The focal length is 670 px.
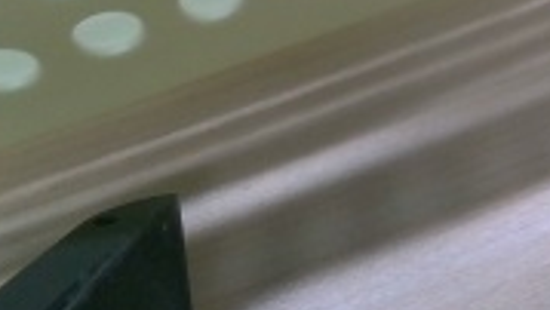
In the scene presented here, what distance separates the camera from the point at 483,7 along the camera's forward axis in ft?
0.39

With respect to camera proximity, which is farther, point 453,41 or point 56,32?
point 453,41

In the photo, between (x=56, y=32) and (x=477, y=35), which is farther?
(x=477, y=35)

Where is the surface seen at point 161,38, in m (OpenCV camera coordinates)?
(-0.016, -0.017, 0.105)

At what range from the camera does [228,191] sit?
11.4cm

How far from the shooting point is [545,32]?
11.5 centimetres

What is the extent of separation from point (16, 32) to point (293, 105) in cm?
4.3

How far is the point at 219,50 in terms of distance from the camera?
0.371ft

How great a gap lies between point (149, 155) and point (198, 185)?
0.034ft

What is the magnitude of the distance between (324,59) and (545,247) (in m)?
0.05

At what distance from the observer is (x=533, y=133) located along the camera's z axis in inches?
4.26

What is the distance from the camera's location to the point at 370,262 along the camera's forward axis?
4.14 inches

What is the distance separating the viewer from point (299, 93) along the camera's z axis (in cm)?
11.8

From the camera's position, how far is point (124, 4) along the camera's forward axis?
0.314ft

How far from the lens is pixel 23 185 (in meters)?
0.12

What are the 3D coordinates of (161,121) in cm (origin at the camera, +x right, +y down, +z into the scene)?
(-1.9, -0.6, 12.1)

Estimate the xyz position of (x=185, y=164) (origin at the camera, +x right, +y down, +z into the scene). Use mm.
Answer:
(-14, 2, 117)

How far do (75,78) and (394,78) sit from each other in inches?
2.01

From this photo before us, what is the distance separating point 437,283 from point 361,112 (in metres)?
0.03
